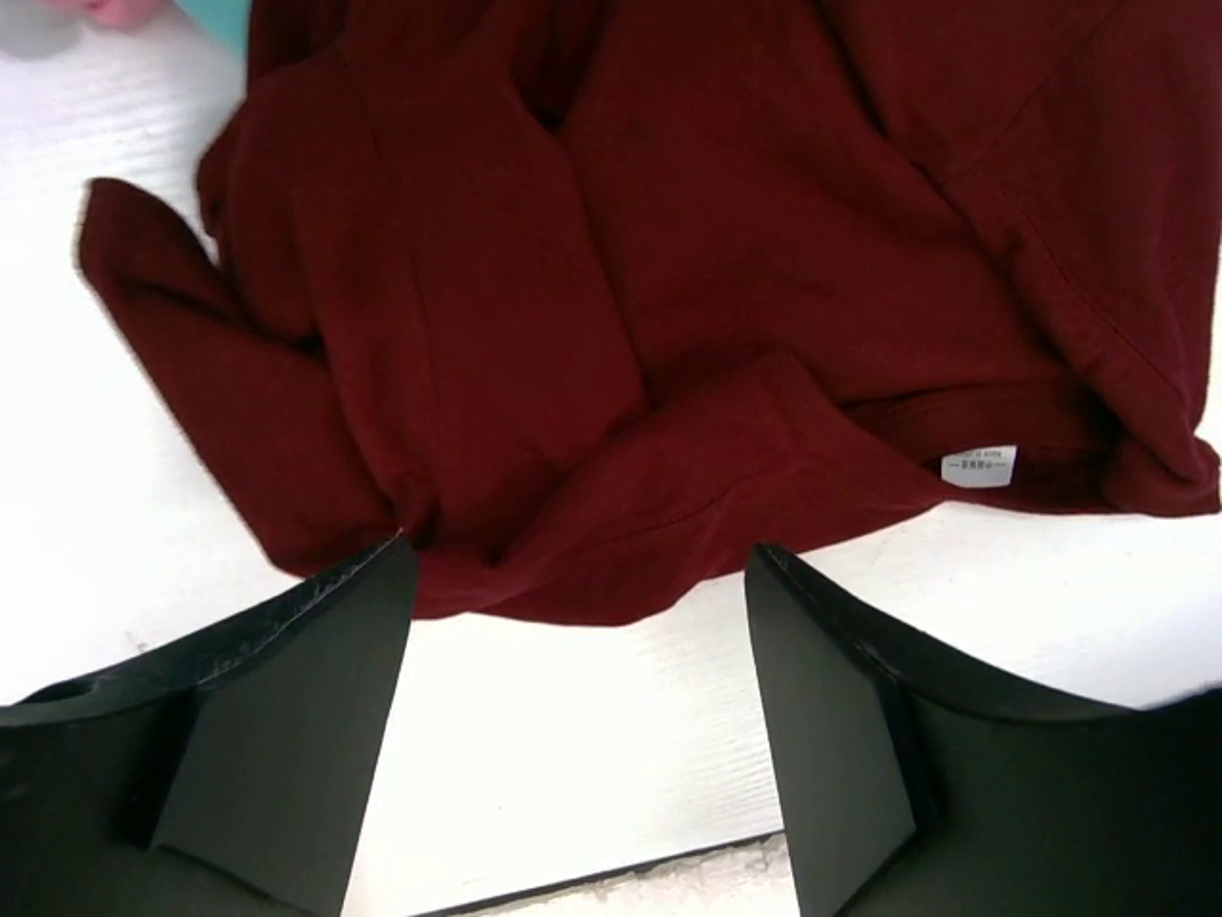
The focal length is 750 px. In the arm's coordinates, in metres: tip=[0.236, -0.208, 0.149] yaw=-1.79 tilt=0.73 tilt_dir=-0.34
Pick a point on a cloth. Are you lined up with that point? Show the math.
Cloth: pixel (600, 297)
Going straight down, the gripper lands at: (560, 480)
Gap right in the image: about 0.011 m
Gap up in the image: about 0.055 m
Image right, in the arm's axes = (cos(yaw), sin(yaw)) = (cos(-1.79), sin(-1.79)) = (-0.217, -0.976)
Image up, in the arm's axes = (-sin(yaw), cos(yaw)) = (0.976, -0.217)
Move = gap right * image right + gap up * image up = 0.011 * (-0.217, -0.976) + 0.055 * (0.976, -0.217) = (0.051, -0.023) m
Target = tip + move = (0.236, -0.208) + (0.051, -0.023) = (0.287, -0.231) m
Length of the move = sqrt(0.051^2 + (-0.023)^2) = 0.056 m
Lined up (within 0.02 m)? 0.056 >= 0.02, so no
